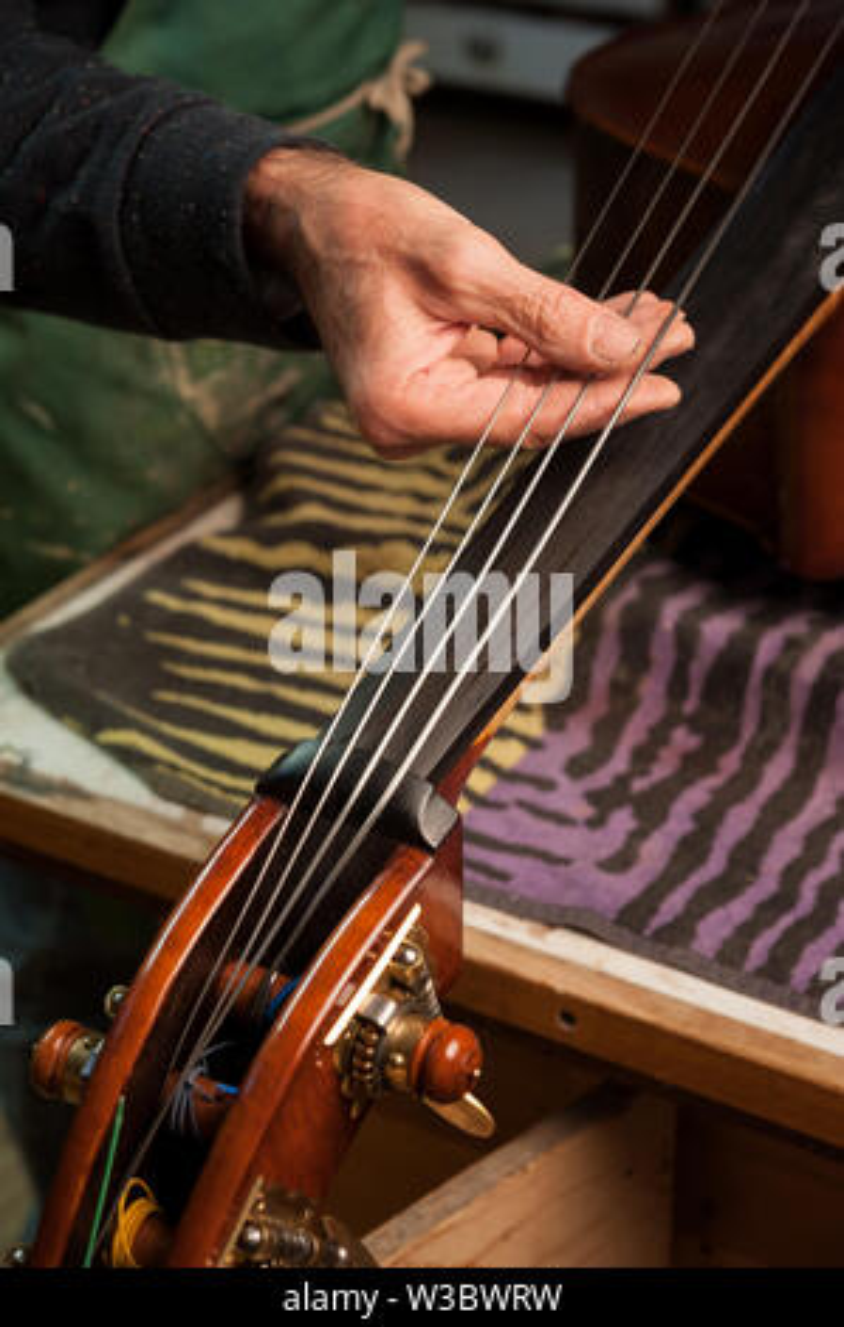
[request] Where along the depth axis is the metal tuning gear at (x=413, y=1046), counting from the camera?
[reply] about 71.3 cm
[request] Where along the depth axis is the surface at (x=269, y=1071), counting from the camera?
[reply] about 69.2 cm
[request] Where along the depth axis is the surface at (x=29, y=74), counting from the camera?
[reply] about 97.3 cm
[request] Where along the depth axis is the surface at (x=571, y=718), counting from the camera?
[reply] about 105.2 cm
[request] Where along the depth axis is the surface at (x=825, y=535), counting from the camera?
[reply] about 101.2 cm
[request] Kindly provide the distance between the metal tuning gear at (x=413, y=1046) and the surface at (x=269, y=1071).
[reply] about 4.2 cm
